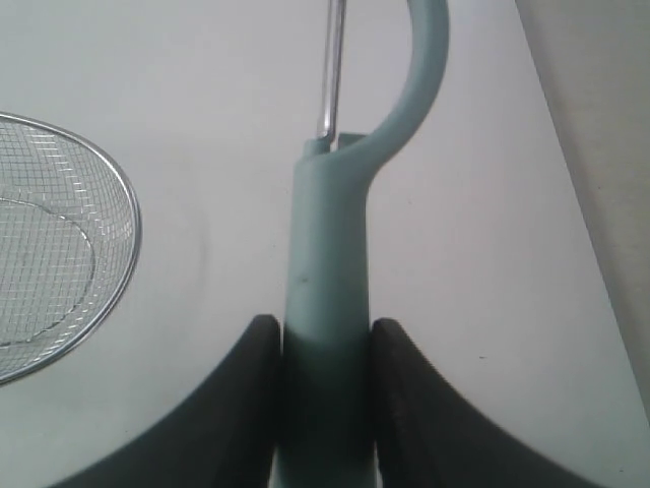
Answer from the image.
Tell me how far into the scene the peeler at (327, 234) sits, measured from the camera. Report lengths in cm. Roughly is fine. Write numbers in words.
Eleven centimetres.
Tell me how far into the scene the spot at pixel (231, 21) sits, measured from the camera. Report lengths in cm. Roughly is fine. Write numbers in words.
Fifty-four centimetres.
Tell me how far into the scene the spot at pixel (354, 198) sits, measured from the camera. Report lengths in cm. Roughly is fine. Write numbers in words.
Eleven centimetres.
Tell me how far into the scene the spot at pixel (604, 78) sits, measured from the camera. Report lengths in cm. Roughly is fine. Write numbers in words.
Fifty-five centimetres.
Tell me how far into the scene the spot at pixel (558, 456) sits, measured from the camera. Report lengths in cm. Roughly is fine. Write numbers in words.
Thirty-eight centimetres.
